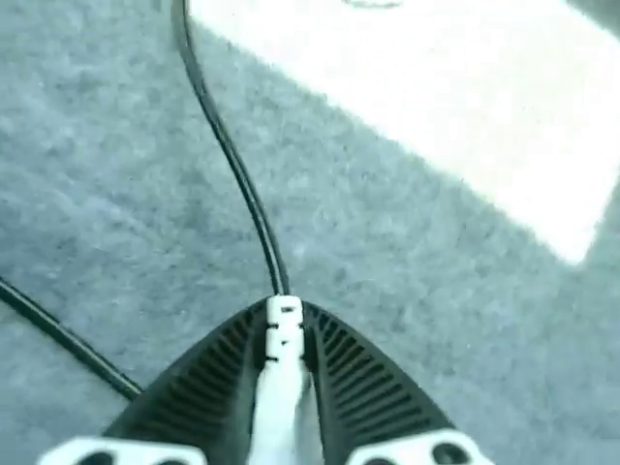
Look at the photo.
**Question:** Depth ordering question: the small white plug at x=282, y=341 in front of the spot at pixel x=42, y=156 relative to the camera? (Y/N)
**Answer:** Y

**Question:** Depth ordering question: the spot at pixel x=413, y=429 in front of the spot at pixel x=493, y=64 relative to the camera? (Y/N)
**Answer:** Y

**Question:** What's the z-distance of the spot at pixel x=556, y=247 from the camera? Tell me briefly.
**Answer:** The depth of the spot at pixel x=556, y=247 is 20.2 centimetres.

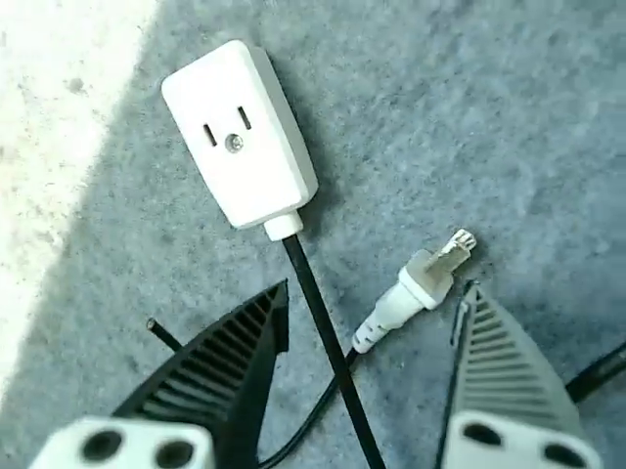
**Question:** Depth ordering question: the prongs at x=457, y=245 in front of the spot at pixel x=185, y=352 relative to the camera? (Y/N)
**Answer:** N

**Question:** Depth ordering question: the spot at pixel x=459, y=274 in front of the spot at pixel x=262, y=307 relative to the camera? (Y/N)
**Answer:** N

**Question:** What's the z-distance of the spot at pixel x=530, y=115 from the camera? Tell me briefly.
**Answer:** The depth of the spot at pixel x=530, y=115 is 12.7 centimetres.

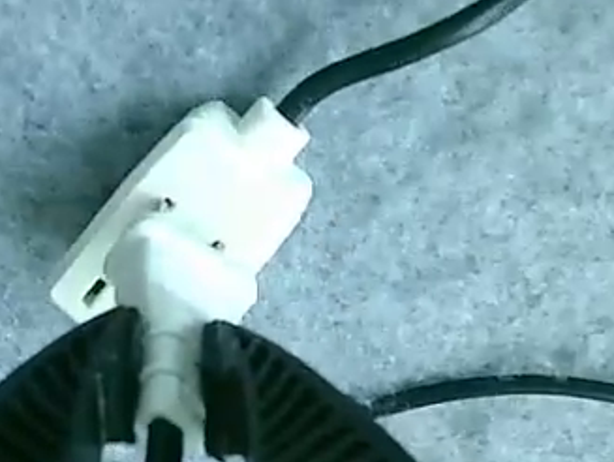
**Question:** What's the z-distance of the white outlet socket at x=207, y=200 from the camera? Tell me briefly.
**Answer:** The depth of the white outlet socket at x=207, y=200 is 14.4 centimetres.

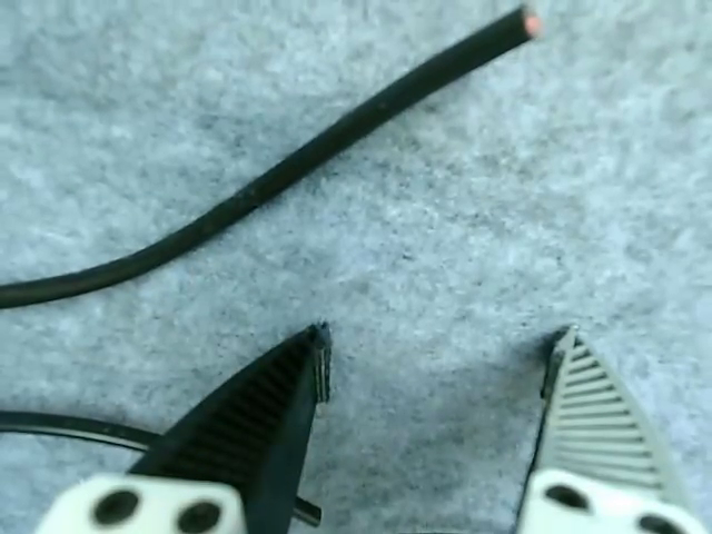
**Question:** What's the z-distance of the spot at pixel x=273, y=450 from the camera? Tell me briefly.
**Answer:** The depth of the spot at pixel x=273, y=450 is 9.0 centimetres.

